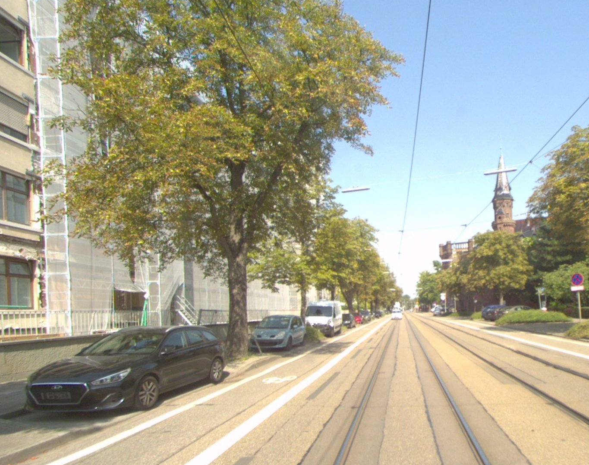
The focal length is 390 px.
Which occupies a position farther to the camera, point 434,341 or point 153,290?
point 153,290

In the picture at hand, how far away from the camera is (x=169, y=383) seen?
843 centimetres

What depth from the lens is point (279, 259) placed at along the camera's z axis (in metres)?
22.6

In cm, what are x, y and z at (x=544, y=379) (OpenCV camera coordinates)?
(533, 307, 705)

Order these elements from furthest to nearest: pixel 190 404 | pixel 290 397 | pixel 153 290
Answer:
pixel 153 290 > pixel 190 404 > pixel 290 397

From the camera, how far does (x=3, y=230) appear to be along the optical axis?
23.2m

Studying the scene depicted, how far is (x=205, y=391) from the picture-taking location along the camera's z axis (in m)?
9.79

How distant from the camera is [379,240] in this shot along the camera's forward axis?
44.1 metres

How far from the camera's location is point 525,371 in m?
8.03

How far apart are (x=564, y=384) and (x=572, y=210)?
1568 cm

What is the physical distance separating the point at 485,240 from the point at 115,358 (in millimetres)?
42274

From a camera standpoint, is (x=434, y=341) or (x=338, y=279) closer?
(x=434, y=341)

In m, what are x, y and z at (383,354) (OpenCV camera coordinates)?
(3.21, 4.37, 13.57)

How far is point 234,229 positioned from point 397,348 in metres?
7.57

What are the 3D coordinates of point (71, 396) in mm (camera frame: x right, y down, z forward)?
(-3424, 2680, 7075)

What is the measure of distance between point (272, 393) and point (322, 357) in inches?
243

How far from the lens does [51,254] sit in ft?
83.8

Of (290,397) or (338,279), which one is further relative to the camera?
(338,279)

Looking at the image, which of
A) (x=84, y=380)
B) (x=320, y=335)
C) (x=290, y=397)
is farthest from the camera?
(x=320, y=335)

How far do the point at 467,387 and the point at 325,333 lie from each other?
18.0m

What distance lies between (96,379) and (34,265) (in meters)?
19.7

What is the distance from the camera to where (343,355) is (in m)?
14.6

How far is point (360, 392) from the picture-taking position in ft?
24.6
